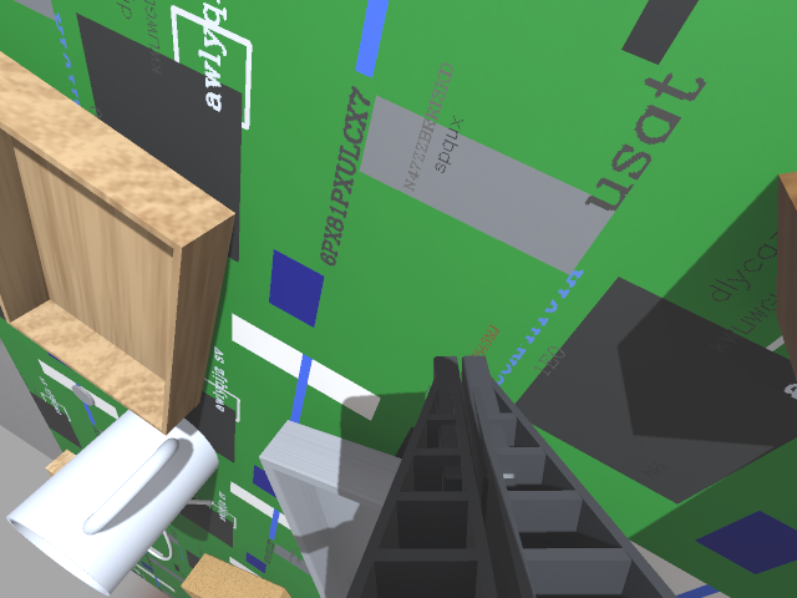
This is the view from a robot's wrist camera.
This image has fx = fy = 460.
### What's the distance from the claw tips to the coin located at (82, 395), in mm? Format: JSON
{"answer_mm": 392}

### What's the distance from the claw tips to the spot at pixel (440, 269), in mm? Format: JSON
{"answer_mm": 52}

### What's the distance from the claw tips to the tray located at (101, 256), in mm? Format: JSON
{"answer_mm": 213}

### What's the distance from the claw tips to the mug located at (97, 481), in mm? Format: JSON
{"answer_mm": 276}

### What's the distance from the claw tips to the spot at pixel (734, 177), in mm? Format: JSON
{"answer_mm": 77}

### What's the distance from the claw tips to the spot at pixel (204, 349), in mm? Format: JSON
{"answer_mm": 177}

